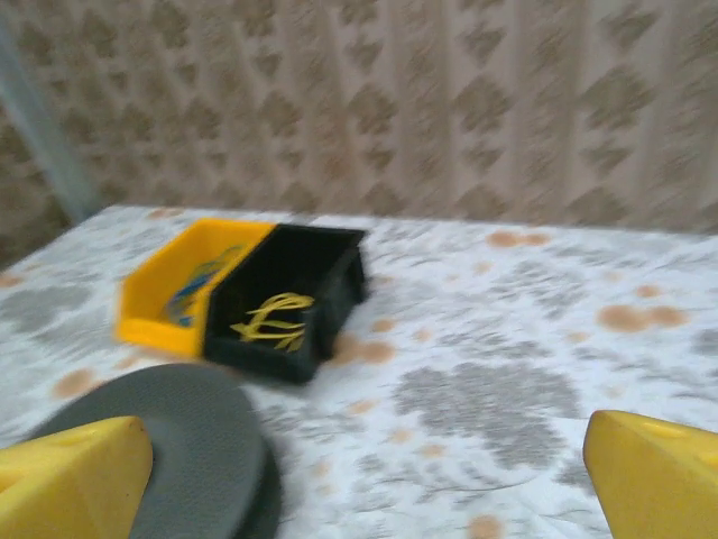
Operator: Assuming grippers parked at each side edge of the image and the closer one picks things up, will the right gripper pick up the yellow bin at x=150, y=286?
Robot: no
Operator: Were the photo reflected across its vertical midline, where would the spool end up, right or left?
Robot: right
